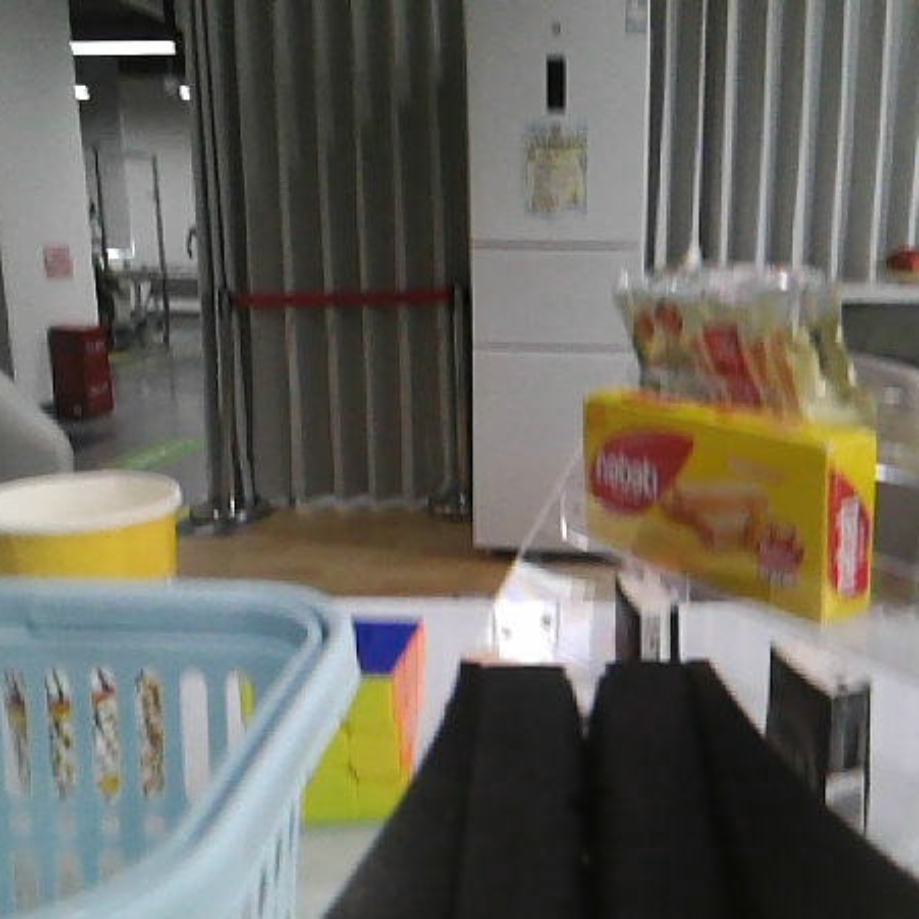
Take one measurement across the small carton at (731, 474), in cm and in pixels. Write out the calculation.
Actual size: about 9.7 cm
Edges: (714, 585), (742, 410)
Size in the image = sqrt((742 - 714)^2 + (585 - 410)^2) = 177 px
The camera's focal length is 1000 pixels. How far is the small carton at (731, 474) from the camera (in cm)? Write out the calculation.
Depth = focal length * actual size / size in the image = 1000 * 9.7 / 177 = 54.8 cm
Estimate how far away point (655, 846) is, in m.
0.084
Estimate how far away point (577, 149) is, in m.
3.267
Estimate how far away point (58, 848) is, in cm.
43.0
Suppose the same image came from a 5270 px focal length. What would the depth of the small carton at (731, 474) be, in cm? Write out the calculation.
Depth = focal length * actual size / size in the image = 5270 * 9.7 / 177 = 288.8 cm
